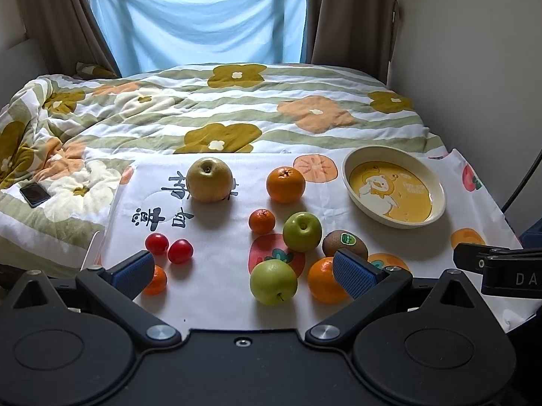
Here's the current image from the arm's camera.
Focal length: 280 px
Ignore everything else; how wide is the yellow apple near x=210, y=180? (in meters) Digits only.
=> 0.071
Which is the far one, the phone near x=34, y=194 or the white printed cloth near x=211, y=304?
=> phone
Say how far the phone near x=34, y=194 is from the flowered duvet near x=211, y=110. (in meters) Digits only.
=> 0.712
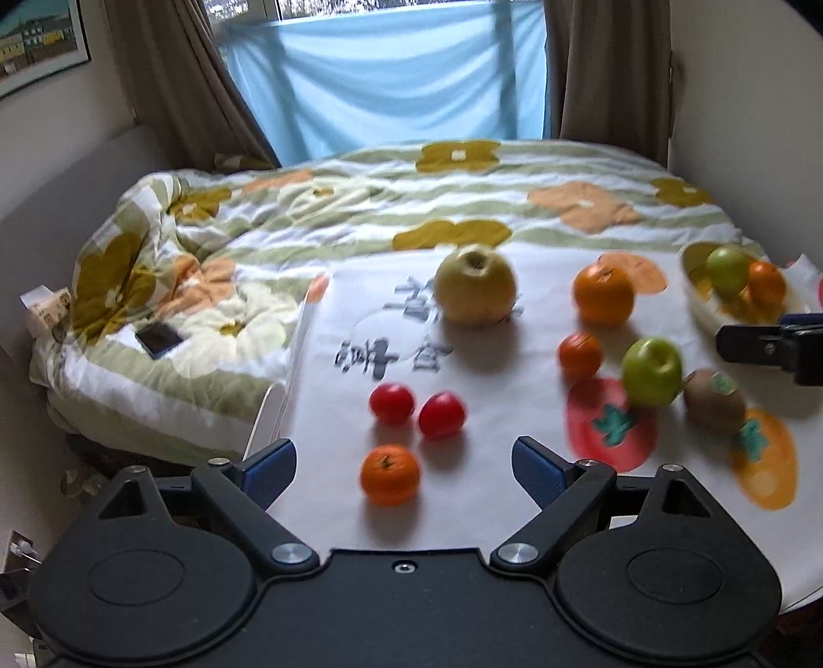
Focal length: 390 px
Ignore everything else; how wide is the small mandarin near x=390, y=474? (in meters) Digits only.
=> 0.038
